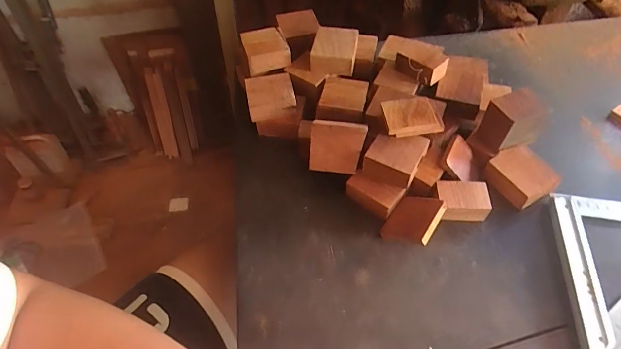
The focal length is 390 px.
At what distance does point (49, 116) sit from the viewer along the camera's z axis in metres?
1.602

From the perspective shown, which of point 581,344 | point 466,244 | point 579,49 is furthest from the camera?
point 579,49

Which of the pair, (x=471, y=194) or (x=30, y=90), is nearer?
(x=471, y=194)

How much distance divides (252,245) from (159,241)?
1128mm

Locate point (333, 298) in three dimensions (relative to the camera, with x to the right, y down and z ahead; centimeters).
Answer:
(2.4, 12.6, 39.7)

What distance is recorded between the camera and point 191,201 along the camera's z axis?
1501 mm

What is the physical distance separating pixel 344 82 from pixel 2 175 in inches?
58.51

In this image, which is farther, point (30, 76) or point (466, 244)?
point (30, 76)

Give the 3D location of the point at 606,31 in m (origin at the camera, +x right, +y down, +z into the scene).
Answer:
(0.471, -0.227, 0.625)

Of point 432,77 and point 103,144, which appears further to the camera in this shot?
point 103,144

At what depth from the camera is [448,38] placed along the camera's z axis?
65.3 cm

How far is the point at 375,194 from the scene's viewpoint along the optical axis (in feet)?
1.438

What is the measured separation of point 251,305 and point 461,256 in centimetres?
22.5

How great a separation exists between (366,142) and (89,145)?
1554 mm

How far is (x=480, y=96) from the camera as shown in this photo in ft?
1.570

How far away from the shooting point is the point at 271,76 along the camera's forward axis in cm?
51.5

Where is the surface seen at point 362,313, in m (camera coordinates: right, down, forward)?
(0.051, 0.136, 0.387)

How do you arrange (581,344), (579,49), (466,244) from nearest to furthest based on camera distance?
(581,344) → (466,244) → (579,49)

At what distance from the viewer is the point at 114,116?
160.1 cm

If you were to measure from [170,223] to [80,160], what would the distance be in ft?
1.686

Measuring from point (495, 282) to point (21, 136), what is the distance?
5.150 ft

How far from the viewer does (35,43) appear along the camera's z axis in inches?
55.45

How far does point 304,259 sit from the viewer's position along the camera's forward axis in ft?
1.391
